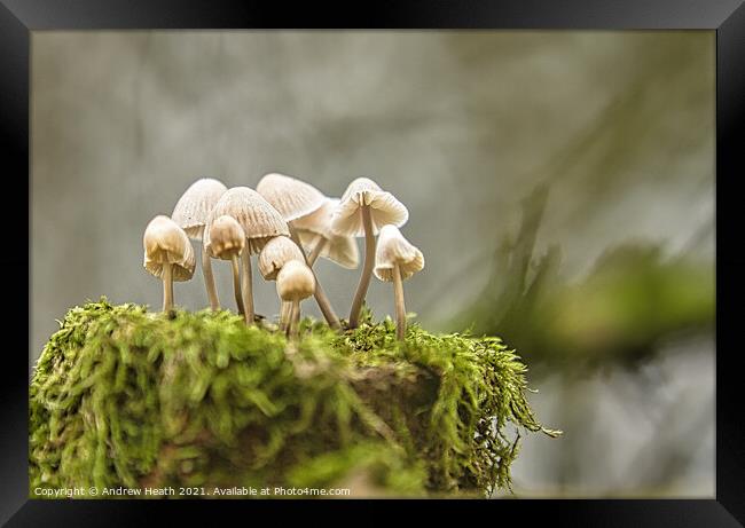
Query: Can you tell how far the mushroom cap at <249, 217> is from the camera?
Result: 19.0 cm
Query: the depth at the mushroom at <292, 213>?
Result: 20.7 cm
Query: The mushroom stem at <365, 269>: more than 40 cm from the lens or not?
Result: no
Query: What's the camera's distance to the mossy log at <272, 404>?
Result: 17.2 cm
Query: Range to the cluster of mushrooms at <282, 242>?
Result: 18.9 cm
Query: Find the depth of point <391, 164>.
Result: 28.8 cm
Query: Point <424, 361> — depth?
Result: 18.4 cm
